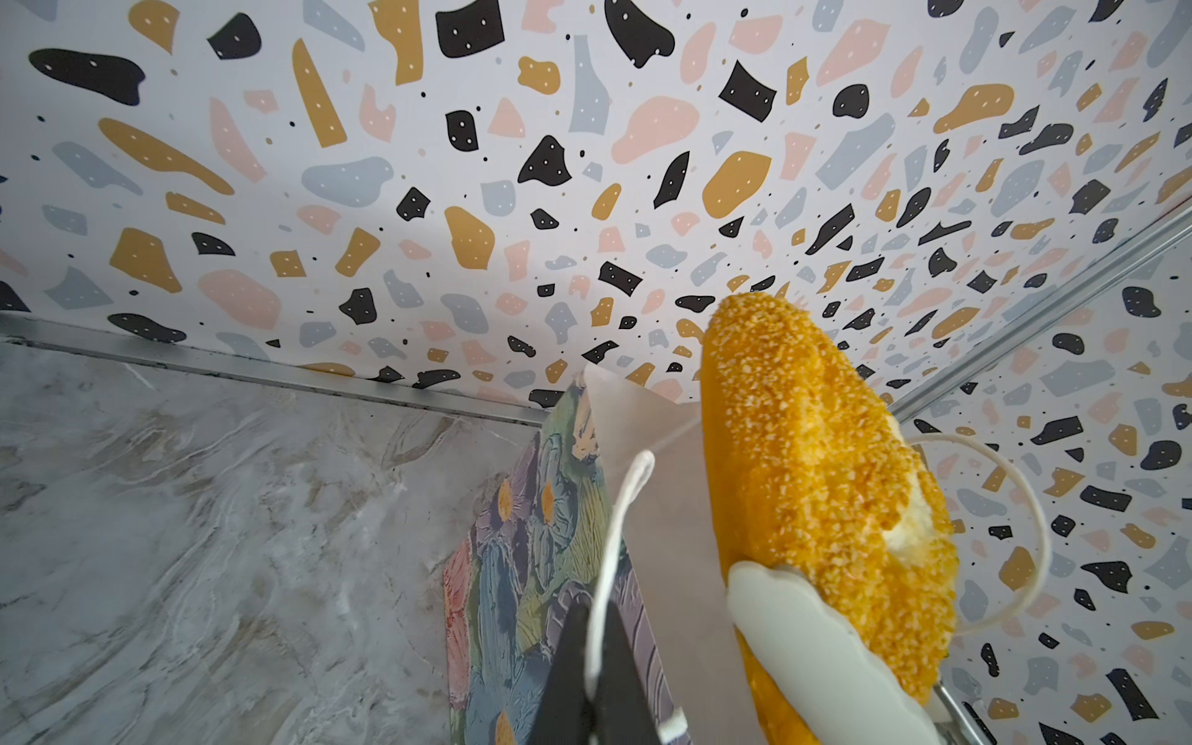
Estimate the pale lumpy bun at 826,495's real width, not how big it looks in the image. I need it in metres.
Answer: About 0.074 metres, judging by the image.
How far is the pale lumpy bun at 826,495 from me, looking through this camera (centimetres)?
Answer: It's about 12.8 centimetres away.
